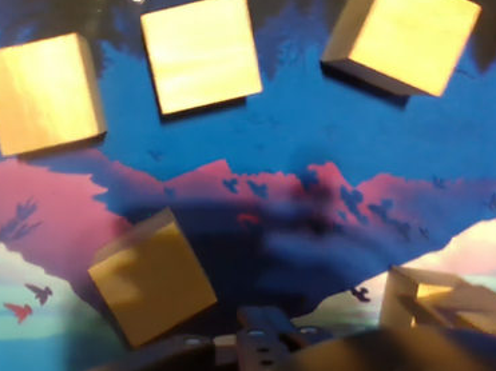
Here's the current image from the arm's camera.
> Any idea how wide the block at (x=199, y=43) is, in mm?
Roughly 62 mm
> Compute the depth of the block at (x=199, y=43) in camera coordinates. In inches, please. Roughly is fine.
Roughly 14 in
